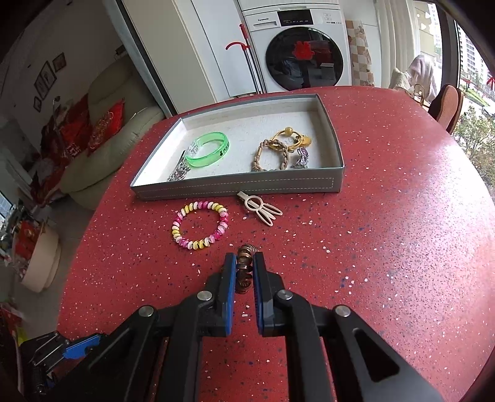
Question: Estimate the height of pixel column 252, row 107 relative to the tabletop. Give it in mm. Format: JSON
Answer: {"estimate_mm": 23}

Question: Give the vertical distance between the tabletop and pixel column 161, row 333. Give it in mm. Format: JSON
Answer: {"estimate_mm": 97}

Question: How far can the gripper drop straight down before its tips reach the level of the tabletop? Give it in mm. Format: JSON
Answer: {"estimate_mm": 45}

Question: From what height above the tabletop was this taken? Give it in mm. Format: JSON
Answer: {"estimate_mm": 165}

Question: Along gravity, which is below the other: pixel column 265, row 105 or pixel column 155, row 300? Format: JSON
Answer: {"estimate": "pixel column 155, row 300"}

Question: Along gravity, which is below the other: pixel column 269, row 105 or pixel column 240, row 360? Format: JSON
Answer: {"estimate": "pixel column 240, row 360"}

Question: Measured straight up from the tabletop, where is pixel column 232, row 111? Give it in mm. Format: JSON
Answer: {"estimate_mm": 22}

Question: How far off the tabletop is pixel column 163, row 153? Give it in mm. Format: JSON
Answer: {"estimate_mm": 18}

